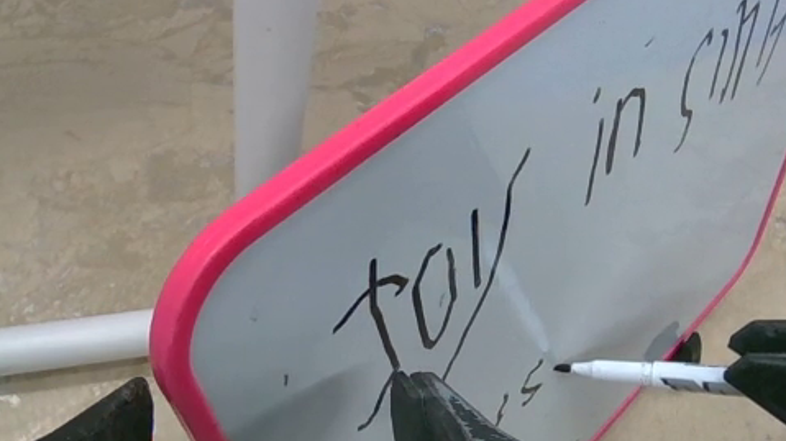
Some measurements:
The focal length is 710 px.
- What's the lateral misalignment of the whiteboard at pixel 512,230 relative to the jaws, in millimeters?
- From here, 60 millimeters right.
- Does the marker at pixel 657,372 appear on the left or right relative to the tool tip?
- right
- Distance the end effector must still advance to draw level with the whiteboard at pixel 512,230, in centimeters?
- Something like 5.6 centimeters.
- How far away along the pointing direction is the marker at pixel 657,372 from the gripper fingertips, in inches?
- The marker at pixel 657,372 is 2.3 inches ahead.
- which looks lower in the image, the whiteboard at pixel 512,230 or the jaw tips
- In the image, the jaw tips appear lower than the whiteboard at pixel 512,230.
